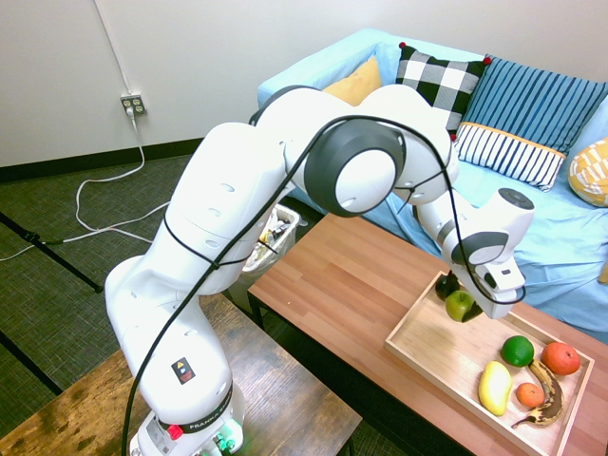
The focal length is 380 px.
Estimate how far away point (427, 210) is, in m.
0.74
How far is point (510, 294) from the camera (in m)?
0.75
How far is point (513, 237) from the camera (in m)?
0.70
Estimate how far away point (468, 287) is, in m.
0.83
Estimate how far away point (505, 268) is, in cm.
74.8
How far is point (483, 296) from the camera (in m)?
0.79
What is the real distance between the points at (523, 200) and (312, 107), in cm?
46.7
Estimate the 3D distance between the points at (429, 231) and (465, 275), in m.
0.18
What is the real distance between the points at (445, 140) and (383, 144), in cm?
14.8
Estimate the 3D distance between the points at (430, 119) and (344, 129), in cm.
14.3
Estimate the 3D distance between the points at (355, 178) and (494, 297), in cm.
53.3
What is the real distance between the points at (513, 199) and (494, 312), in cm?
24.0
